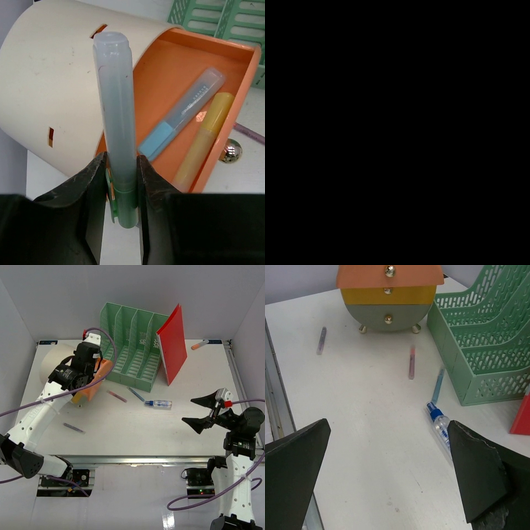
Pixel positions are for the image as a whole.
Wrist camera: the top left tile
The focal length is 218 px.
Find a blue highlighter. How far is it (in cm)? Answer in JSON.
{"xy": [179, 118], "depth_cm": 22.3}
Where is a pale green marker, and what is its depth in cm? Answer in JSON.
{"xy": [116, 99], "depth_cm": 9.7}
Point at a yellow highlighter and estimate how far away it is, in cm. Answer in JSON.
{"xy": [204, 141], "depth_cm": 20.1}
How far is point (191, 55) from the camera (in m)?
0.235
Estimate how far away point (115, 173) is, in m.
0.121
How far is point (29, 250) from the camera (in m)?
0.045
